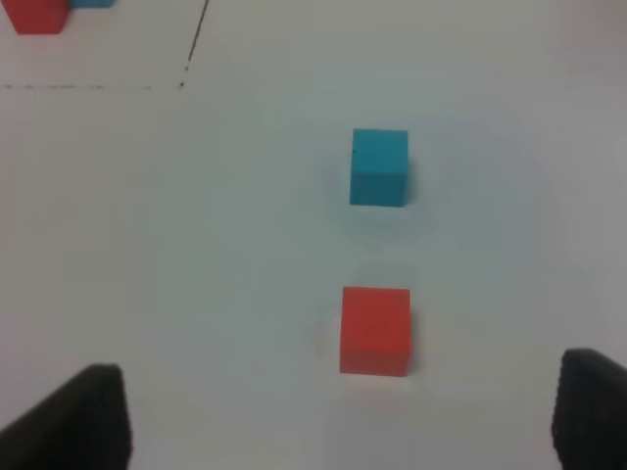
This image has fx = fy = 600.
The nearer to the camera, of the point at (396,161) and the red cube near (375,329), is the red cube near (375,329).
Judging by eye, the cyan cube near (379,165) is 0.41 metres from the camera.
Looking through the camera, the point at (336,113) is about 0.50 metres away.
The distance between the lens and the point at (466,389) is 0.36 metres.
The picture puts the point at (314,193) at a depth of 0.45 metres.
